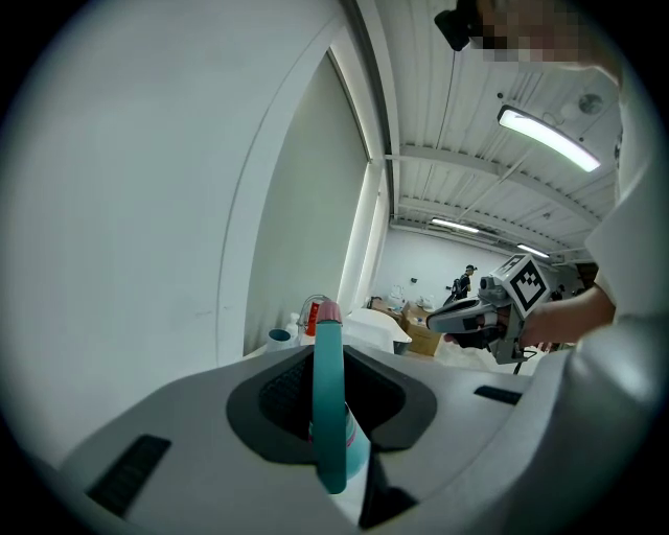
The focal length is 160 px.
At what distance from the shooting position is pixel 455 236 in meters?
3.86

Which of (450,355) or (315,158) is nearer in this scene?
(315,158)

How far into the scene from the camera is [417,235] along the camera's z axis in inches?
173.22

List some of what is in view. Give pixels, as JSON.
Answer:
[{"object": "bottle", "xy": [331, 418]}]

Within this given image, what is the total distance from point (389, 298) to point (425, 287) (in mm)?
1215

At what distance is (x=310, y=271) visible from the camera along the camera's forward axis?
1074 millimetres

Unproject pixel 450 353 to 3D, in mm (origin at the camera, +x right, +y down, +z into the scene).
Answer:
(2162, 1587, 2320)

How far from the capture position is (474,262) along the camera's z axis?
3907 mm

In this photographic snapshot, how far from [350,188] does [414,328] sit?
2180 mm

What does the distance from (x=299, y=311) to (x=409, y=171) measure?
2.74m

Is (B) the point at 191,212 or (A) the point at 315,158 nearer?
(B) the point at 191,212

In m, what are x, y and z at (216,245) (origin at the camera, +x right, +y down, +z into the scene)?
(-0.256, -0.051, 0.299)

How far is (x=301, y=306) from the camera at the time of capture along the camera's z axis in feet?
3.47

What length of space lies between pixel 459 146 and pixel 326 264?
2.18m

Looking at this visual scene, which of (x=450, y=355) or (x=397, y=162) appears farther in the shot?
(x=450, y=355)

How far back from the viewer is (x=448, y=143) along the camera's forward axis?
4.492ft

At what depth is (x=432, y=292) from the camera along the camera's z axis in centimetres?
436.8

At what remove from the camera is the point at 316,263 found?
112.7cm
